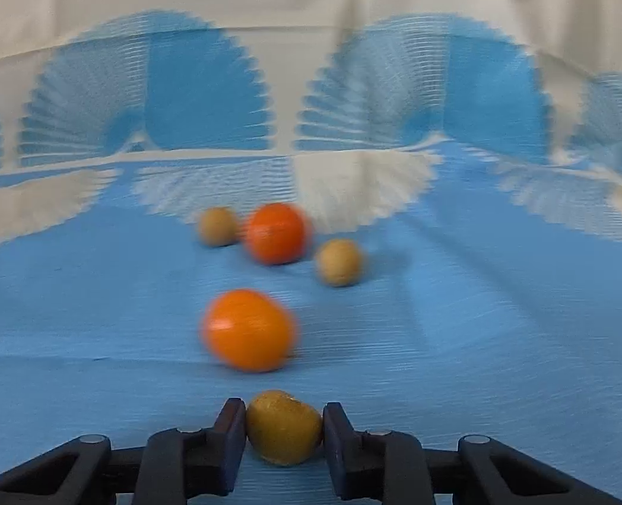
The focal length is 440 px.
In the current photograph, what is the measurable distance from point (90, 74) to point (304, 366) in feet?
1.214

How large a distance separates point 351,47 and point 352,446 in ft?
1.277

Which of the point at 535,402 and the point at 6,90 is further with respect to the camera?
the point at 6,90

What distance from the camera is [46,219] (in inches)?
12.73

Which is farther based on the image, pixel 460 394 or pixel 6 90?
pixel 6 90

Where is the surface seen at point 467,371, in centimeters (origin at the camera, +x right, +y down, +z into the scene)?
(6.7, 4.9, 17.7)

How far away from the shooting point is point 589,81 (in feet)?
1.342

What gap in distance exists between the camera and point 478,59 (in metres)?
0.388

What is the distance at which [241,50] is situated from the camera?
39.3 centimetres

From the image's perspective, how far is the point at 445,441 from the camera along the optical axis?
14.6 centimetres

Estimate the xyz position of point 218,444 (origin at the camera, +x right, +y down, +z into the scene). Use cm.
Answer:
(-2.1, 4.4, 9.5)

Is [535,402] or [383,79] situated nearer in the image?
[535,402]

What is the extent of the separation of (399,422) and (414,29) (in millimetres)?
375

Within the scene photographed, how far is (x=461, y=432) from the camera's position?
15.0cm

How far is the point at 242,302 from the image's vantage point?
185mm

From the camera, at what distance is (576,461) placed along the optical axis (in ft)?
0.428

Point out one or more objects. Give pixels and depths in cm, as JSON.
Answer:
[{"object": "small yellow-brown fruit", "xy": [283, 426], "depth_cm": 12.2}]

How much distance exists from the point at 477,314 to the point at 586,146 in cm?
33.3
